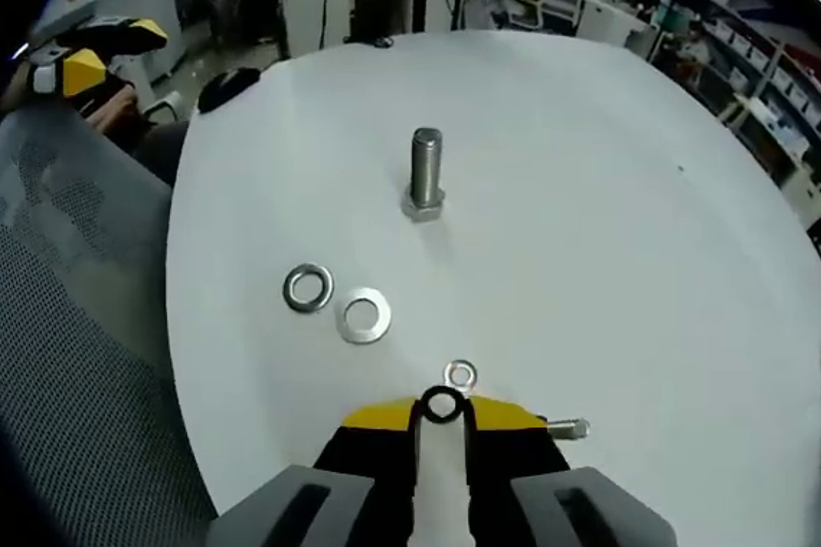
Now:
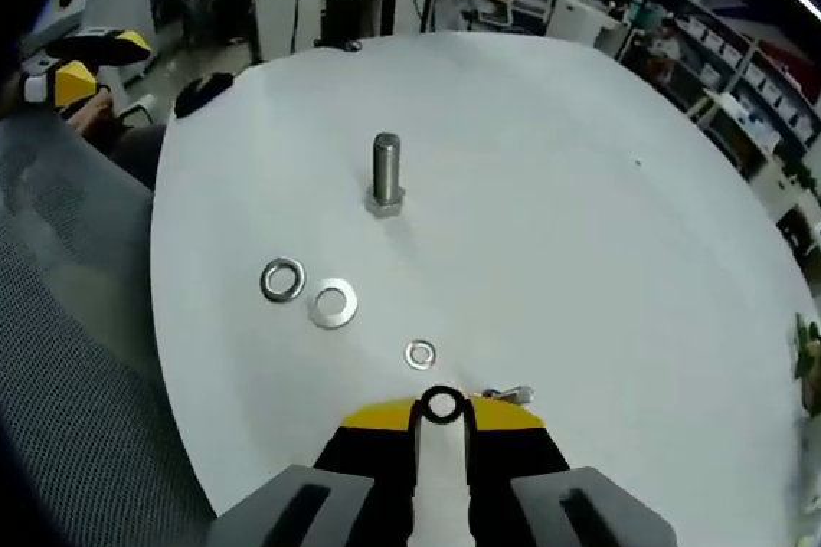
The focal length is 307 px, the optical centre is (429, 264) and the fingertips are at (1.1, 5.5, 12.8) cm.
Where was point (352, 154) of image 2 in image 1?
[386, 153]
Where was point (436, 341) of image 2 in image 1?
[478, 361]
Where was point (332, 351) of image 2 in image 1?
[361, 368]
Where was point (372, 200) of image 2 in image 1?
[409, 202]
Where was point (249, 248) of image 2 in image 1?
[274, 249]
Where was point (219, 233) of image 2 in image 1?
[241, 234]
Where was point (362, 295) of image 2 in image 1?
[396, 307]
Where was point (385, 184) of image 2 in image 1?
[424, 186]
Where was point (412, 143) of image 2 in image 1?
[450, 141]
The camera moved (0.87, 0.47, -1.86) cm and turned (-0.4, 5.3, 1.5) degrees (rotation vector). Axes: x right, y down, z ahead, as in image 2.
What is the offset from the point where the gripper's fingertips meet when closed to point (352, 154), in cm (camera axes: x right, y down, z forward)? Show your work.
Match in image 1: (386, 153)
Lens distortion: small
With the camera's turn undone = (386, 153) rotated by (0.4, -5.3, -1.5) degrees = (353, 150)
Parallax in y = 150 − 154 = -4 px, too small to triangulate
Depth ≈ 27.8 cm
Right of the camera ≈ -7.6 cm
Down from the camera ≈ -10.7 cm
From the fingertips = (right, down, depth) − fingertips = (-7.6, -10.7, 27.8) − (1.1, 5.5, 12.8) = (-8.7, -16.2, 15.0) cm
Between the fingers? no
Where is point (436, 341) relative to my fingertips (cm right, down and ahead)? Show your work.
Match in image 1: (478, 361)
Lens distortion: small
With the camera's turn undone = (478, 361) rotated by (0.4, -5.3, -1.5) degrees = (452, 357)
Parallax in x = 452 − 436 = 16 px
Pixels from centre = 452 − 429 = 23 px
Depth = (focal length × move right − pixels from centre × move ahead) / parallax = (307 × 0.87 − 23 × (-1.86)) / 16 = (267.09 − (-42.78)) / 16 = 309.87 / 16 = 19.4 cm
Right of the camera = (x − centre x) × depth / focal length = (436 − 429) × 19.4 / 307 = 0.4 cm
Down from the camera = (y − centre y) × depth / focal length = (341 − 264) × 19.4 / 307 = 4.9 cm
From the fingertips = (right, down, depth) − fingertips = (0.4, 4.9, 19.4) − (1.1, 5.5, 12.8) = (-0.7, -0.6, 6.6) cm
Between the fingers? no
